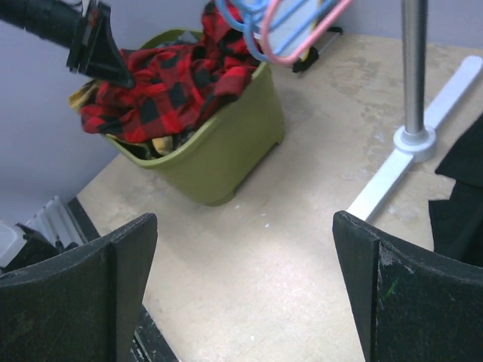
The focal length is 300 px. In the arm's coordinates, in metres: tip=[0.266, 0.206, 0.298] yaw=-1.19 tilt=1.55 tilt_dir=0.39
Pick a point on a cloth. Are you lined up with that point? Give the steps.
Cloth: pixel (456, 216)
Spot straight below the gripper: (338, 330)
Error right in the image ≈ 0.170 m
Error up in the image ≈ 0.115 m
Image right, in the arm's axes = (cos(yaw), sin(yaw)) = (cos(-1.19), sin(-1.19)) = (0.372, -0.928)
Image up, in the arm's axes = (-sin(yaw), cos(yaw)) = (0.928, 0.372)
Move = error right × image right + error up × image up = 0.170 × (0.372, -0.928) + 0.115 × (0.928, 0.372) = (0.170, -0.115) m
New position = tip + move = (0.266, 0.206) + (0.170, -0.115) = (0.436, 0.091) m
Length of the move = √(0.170² + (-0.115)²) = 0.205 m
Lined up (within 0.02 m)? 0.205 ≥ 0.02, so no
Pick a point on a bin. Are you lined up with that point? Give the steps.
Bin: pixel (207, 169)
Spot straight below the gripper: (338, 330)
Error right in the image ≈ -0.137 m
Error up in the image ≈ 0.212 m
Image right, in the arm's axes = (cos(yaw), sin(yaw)) = (cos(-1.19), sin(-1.19)) = (0.372, -0.928)
Image up, in the arm's axes = (-sin(yaw), cos(yaw)) = (0.928, 0.372)
Move = error right × image right + error up × image up = -0.137 × (0.372, -0.928) + 0.212 × (0.928, 0.372) = (0.146, 0.206) m
New position = tip + move = (0.266, 0.206) + (0.146, 0.206) = (0.412, 0.412) m
Length of the move = √(0.146² + 0.206²) = 0.252 m
Lined up (within 0.02 m)? 0.252 ≥ 0.02, so no
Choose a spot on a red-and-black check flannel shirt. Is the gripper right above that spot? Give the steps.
Red-and-black check flannel shirt: pixel (185, 82)
Spot straight below the gripper: (338, 330)
Error right in the image ≈ -0.144 m
Error up in the image ≈ 0.334 m
Image right, in the arm's axes = (cos(yaw), sin(yaw)) = (cos(-1.19), sin(-1.19)) = (0.372, -0.928)
Image up, in the arm's axes = (-sin(yaw), cos(yaw)) = (0.928, 0.372)
Move = error right × image right + error up × image up = -0.144 × (0.372, -0.928) + 0.334 × (0.928, 0.372) = (0.256, 0.258) m
New position = tip + move = (0.266, 0.206) + (0.256, 0.258) = (0.522, 0.464) m
Length of the move = √(0.256² + 0.258²) = 0.363 m
Lined up (within 0.02 m)? 0.363 ≥ 0.02, so no
